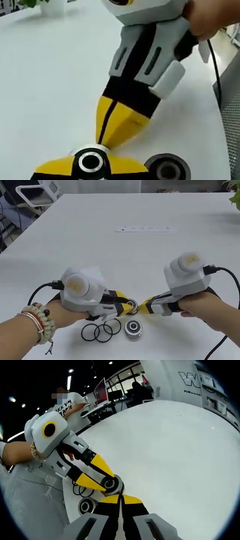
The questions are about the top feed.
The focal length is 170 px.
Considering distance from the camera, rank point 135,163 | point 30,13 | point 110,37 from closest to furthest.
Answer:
point 135,163 → point 110,37 → point 30,13

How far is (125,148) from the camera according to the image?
0.158 metres

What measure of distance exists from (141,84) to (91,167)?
0.257 feet

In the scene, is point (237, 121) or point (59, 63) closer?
point (237, 121)

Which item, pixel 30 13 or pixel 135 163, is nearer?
pixel 135 163

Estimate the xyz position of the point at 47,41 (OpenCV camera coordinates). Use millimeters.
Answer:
(-185, -124, 395)

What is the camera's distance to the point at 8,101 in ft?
0.652

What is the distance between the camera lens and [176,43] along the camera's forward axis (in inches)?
5.12

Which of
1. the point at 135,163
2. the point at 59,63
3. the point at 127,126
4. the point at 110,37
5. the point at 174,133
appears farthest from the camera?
the point at 110,37

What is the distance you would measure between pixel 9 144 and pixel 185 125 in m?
0.196

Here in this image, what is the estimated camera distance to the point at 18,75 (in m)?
0.257

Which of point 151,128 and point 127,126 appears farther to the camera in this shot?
point 151,128

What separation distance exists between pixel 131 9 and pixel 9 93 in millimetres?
208

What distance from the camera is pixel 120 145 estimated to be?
16.1 cm

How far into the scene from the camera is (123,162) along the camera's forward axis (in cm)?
9.8

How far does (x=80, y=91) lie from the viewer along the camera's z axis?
9.05 inches

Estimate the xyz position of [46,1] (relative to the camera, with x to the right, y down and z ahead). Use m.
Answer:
(-0.315, -0.393, 0.621)

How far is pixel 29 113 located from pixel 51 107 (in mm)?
30

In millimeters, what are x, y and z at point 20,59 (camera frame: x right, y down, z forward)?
(-210, -64, 310)

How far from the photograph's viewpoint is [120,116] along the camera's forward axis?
5.33 inches

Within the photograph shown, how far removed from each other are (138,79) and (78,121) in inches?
3.50

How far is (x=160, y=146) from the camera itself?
16.1cm

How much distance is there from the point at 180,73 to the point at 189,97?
4.49 inches
